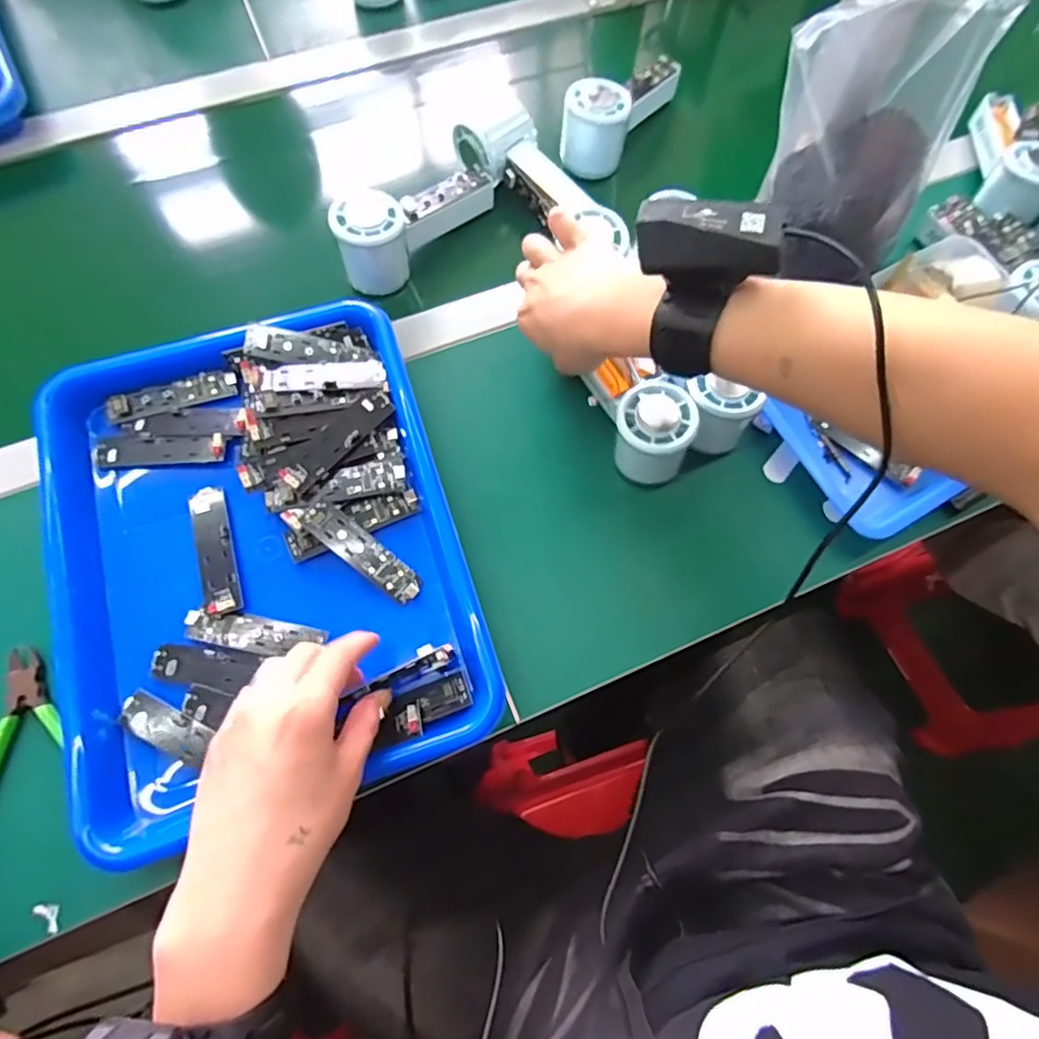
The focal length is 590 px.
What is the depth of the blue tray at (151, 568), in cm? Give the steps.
Endpoints: (226, 328), (369, 786)
Actual span ≈ 32.5 cm
Span in the image = √((369 − 226)² + (786 − 328)²) = 480 px
Distance = focal length × actual span / span in the image = 590 × 32.5 / 480 = 39.9 cm
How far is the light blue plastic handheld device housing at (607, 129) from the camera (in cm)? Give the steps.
Endpoints: (666, 56), (572, 174)
Actual span ≈ 14.2 cm
Span in the image = √((666 − 572)² + (174 − 56)²) = 151 px
Distance = focal length × actual span / span in the image = 590 × 14.2 / 151 = 55.5 cm
